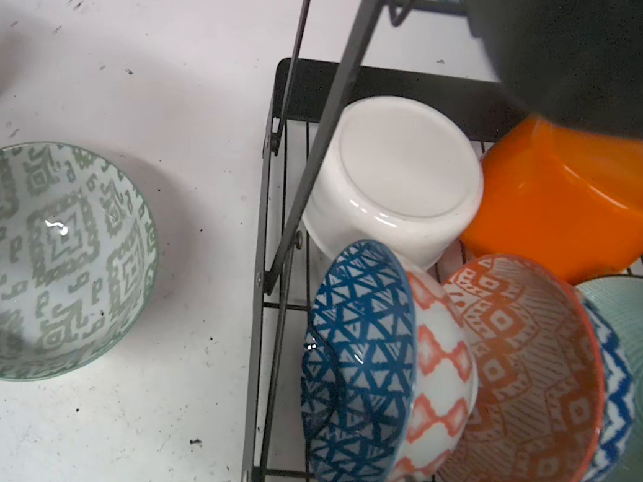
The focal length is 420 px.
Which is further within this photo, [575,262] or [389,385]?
[575,262]

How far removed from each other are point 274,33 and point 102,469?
0.378 meters

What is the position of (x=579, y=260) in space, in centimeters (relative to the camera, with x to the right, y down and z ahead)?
(14.3, 1.2, 27.4)

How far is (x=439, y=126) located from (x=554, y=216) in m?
0.081

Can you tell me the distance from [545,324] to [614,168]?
87mm

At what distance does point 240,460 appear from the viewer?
0.774 ft

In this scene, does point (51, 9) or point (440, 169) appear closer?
point (440, 169)

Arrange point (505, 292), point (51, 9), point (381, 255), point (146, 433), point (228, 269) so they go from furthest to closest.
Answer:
1. point (51, 9)
2. point (228, 269)
3. point (505, 292)
4. point (146, 433)
5. point (381, 255)

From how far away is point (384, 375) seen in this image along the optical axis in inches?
9.64

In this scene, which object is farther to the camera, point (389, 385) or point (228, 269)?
point (228, 269)

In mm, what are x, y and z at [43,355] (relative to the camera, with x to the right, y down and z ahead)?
(-153, 59, 203)

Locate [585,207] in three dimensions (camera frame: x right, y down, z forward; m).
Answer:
(0.137, -0.015, 0.258)

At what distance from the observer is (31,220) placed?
0.225 metres

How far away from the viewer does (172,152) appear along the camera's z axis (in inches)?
12.80

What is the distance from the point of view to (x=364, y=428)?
237 millimetres

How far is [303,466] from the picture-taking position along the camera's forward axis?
0.244 metres

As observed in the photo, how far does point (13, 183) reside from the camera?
21.7 cm

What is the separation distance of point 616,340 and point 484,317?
80 mm

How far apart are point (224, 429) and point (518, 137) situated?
0.805ft

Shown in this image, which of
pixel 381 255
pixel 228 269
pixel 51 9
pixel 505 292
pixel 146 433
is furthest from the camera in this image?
pixel 51 9

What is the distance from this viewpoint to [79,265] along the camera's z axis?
0.760 ft

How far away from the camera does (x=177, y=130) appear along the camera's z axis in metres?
0.336

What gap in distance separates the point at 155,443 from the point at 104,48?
1.055ft
